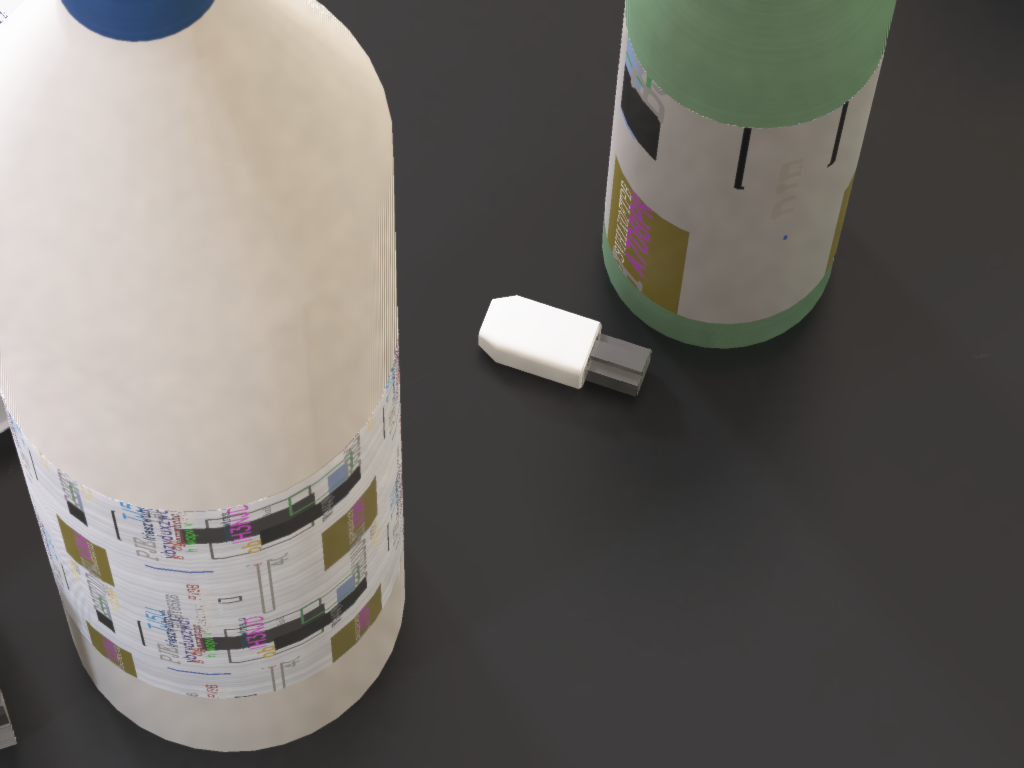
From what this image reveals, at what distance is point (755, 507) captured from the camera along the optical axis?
2.739ft

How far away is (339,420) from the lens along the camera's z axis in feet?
2.15

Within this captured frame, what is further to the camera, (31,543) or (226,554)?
(31,543)

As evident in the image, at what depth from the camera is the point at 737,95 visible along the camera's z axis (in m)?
0.74

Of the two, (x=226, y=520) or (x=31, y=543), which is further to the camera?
(x=31, y=543)

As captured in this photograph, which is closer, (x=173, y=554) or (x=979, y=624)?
(x=173, y=554)

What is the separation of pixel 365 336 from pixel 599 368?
0.21m

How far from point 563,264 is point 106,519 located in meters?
0.22

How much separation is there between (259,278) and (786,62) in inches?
7.27

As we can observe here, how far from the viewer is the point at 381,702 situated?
0.81 m

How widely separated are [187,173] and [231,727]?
0.816 ft

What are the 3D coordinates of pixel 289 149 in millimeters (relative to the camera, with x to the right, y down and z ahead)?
(-41, -43, 581)

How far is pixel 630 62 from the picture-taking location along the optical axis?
76.3 centimetres

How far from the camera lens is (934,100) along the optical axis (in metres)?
0.89

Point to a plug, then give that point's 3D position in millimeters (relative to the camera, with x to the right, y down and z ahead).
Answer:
(560, 346), at (13, -10, 841)

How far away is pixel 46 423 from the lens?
646 mm

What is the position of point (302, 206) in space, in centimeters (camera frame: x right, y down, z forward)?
(-3.9, -3.3, 58.8)

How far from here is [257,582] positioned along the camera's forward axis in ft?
2.31
